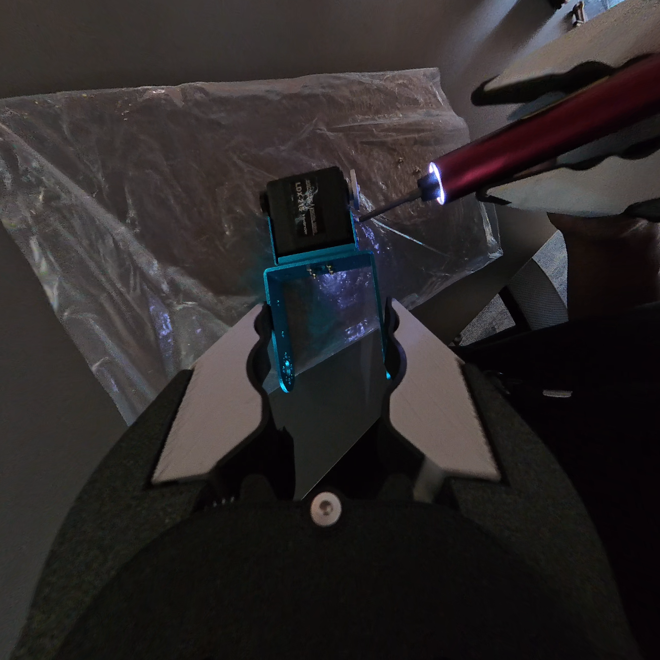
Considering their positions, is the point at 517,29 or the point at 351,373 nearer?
the point at 351,373

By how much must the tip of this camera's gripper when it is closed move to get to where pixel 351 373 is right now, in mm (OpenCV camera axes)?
(14, 42, 25)

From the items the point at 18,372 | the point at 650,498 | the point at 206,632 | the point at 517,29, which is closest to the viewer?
the point at 206,632

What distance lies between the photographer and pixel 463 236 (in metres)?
0.232

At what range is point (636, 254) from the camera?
0.791 ft

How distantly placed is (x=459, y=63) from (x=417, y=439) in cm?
34.8

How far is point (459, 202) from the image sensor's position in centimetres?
23.8

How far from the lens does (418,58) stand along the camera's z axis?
0.772ft

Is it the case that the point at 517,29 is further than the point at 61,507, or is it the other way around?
the point at 517,29

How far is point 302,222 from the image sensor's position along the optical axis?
14.2 centimetres

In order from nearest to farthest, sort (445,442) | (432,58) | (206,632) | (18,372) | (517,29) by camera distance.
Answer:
(206,632)
(445,442)
(18,372)
(432,58)
(517,29)

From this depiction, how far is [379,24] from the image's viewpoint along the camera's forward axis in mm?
222

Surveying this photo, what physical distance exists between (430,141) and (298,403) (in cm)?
23.3

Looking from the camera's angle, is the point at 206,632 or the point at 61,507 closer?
the point at 206,632

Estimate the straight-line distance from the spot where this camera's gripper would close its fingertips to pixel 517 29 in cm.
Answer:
40.6

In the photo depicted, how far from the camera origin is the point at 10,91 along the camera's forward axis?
0.125 meters

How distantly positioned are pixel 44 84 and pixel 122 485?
18.7 centimetres

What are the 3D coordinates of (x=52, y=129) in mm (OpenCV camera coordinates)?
(-129, -94, 129)

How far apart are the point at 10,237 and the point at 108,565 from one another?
14.6cm

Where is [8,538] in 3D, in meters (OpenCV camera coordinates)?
(-0.126, 0.082, 0.108)

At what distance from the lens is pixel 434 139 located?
23.1 centimetres

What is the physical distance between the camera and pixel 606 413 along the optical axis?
183mm

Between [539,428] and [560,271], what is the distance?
1943 mm

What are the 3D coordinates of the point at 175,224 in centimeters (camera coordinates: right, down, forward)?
(-8.1, -5.5, 14.5)

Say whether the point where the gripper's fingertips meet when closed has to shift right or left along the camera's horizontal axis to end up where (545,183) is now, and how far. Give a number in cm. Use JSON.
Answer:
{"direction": "right", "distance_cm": 9.0}

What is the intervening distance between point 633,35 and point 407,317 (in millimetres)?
133

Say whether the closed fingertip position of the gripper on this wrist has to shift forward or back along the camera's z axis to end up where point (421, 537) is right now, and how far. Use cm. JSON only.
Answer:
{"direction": "back", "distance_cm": 10.5}
